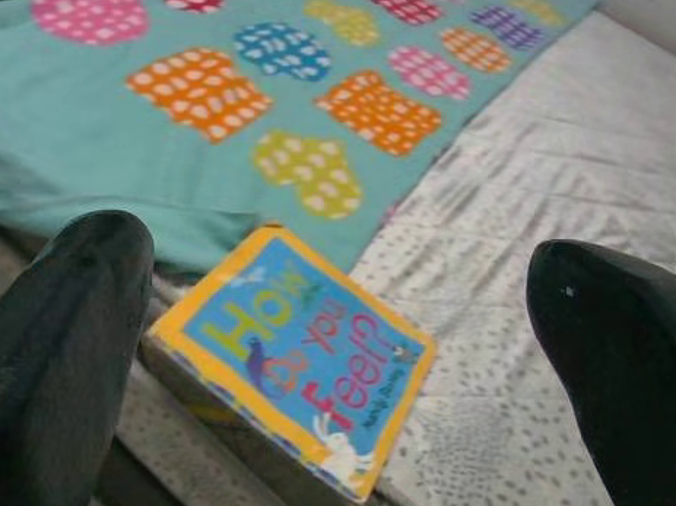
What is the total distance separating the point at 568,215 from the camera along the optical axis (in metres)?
0.730

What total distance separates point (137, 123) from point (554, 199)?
1.632 feet

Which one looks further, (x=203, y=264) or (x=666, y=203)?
(x=666, y=203)

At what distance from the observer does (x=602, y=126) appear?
0.937 meters

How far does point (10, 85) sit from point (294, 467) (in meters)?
0.426

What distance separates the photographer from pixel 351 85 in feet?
2.435

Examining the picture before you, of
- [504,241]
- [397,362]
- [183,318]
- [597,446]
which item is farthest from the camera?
[504,241]

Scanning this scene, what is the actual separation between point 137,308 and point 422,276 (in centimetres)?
48.7

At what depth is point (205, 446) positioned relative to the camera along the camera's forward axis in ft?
1.494

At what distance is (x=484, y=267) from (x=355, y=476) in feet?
0.909

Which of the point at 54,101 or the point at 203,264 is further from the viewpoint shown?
the point at 54,101

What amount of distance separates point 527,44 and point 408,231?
618 millimetres

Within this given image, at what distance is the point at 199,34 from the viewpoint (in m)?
0.695

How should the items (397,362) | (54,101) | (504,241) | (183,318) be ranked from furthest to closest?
1. (504,241)
2. (54,101)
3. (397,362)
4. (183,318)

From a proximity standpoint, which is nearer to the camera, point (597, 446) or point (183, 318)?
point (597, 446)

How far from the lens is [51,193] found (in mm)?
467

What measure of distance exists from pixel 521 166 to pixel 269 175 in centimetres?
35.6

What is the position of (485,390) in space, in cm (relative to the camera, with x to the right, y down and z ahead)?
(12.1, 11.3, 50.6)

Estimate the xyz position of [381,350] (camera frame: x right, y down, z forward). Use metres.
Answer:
(0.034, 0.078, 0.482)

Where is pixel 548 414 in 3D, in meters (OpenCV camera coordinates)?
(0.175, 0.135, 0.513)

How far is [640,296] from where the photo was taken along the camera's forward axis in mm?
76

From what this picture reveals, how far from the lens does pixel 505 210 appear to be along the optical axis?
2.250ft

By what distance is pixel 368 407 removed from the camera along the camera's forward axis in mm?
444
